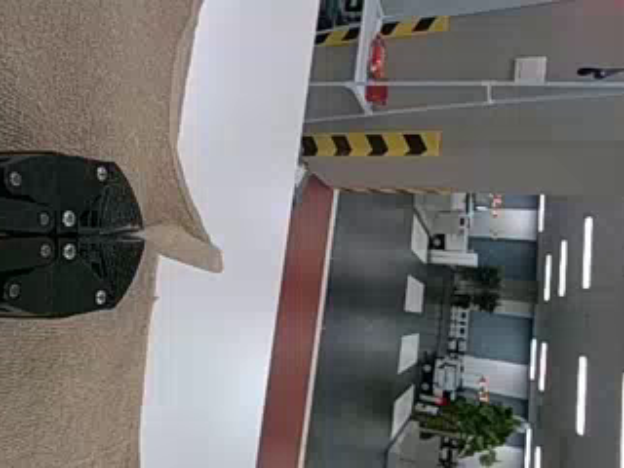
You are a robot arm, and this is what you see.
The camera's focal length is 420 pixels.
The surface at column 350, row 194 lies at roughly 11.8ft from the camera.
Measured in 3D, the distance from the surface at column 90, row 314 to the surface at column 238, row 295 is 0.6ft.
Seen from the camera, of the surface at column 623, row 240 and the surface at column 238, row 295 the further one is the surface at column 623, row 240.
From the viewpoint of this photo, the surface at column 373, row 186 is 9.2ft away.
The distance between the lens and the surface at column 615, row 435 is 18.1ft.
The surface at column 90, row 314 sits 0.9ft from the camera.
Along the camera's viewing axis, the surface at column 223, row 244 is 1.3ft out.
